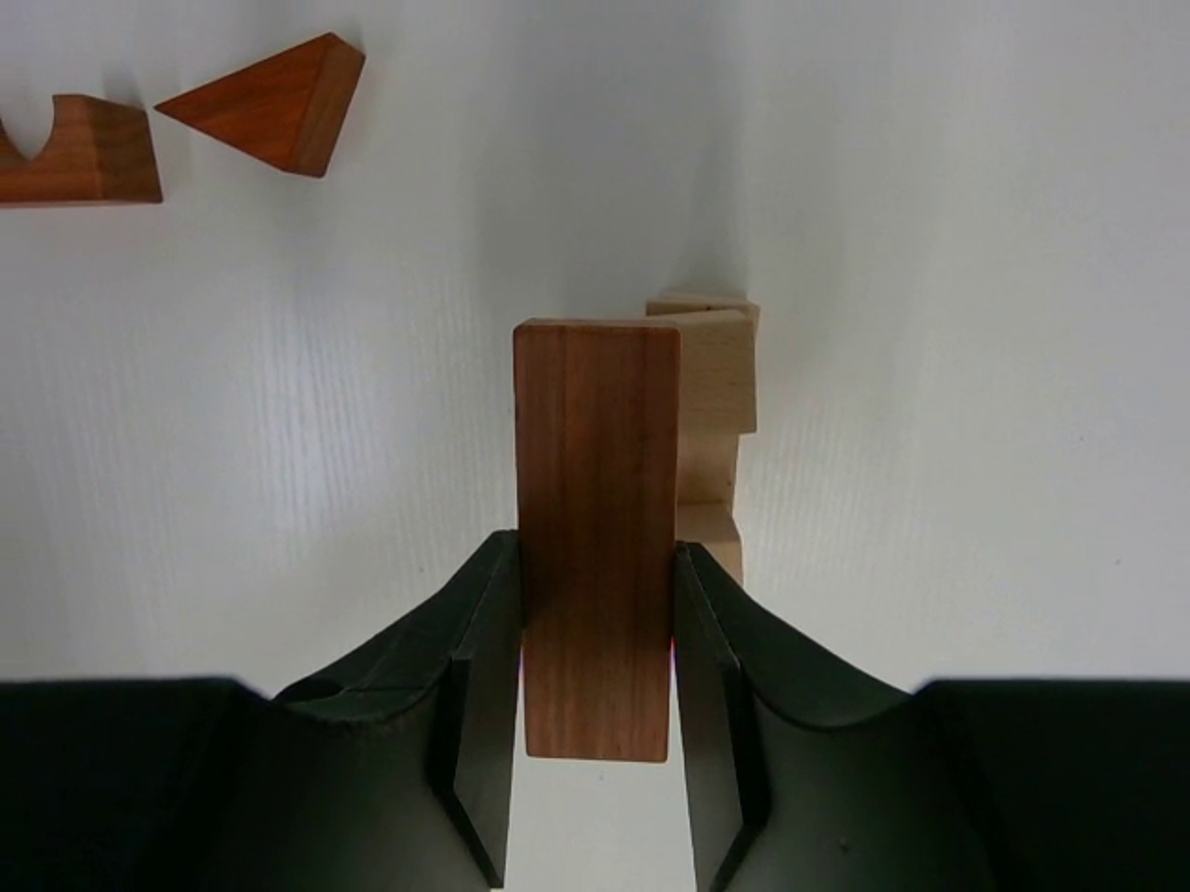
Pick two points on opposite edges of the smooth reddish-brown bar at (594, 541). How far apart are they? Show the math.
Physical size: about 2.8 cm
Edges: (521, 541), (674, 541)
Size in the image = 674 - 521 = 153 px
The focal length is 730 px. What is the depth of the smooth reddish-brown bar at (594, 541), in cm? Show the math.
Depth = focal length * physical size / size in the image = 730 * 2.8 / 153 = 13.4 cm
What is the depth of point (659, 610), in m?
0.139
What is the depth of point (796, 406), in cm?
26.2
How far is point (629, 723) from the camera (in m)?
0.146
